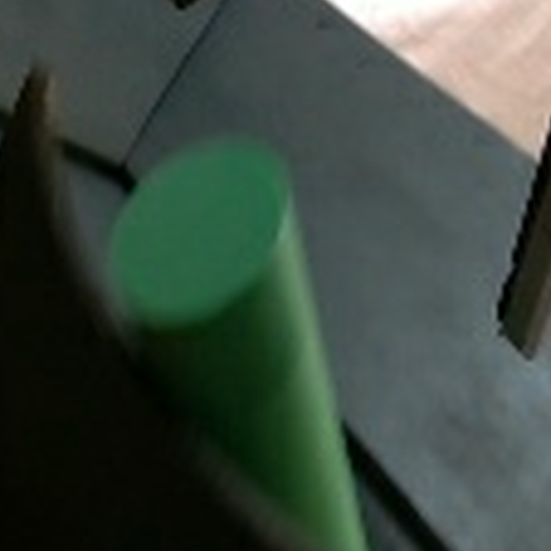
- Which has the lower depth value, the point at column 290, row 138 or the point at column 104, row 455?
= point at column 104, row 455
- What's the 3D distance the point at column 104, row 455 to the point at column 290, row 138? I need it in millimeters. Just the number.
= 354
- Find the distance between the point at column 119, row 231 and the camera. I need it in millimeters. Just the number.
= 137
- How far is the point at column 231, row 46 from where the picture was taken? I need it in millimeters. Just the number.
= 528
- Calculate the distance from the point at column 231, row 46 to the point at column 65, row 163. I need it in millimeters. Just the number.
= 148
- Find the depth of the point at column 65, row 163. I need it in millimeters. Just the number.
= 432
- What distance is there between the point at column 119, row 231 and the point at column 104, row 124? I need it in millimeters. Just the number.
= 329
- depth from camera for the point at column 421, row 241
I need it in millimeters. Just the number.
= 423
